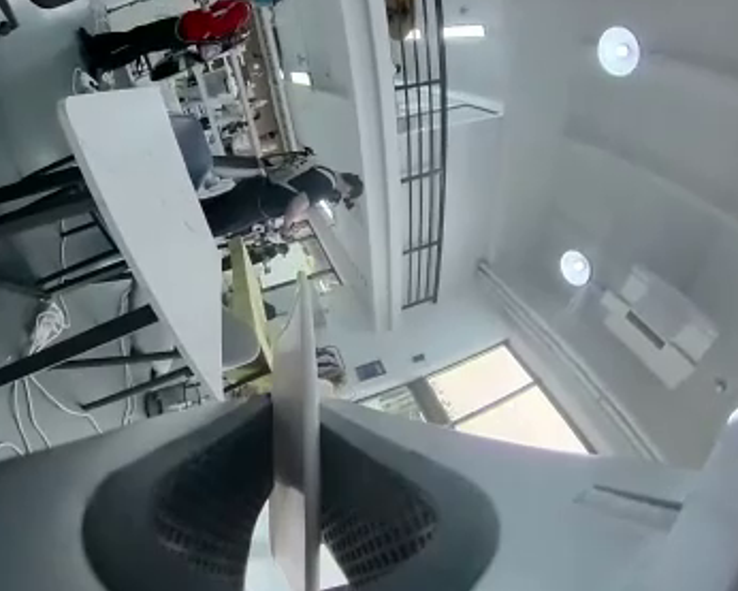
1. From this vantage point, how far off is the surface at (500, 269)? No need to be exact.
20 ft
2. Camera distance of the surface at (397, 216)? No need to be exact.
14 ft
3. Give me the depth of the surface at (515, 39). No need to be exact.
13 ft
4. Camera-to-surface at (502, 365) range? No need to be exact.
19 ft
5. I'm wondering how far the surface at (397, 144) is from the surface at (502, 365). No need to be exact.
13 ft
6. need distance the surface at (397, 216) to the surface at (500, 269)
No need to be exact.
9 ft
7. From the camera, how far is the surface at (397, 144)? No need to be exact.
12 ft
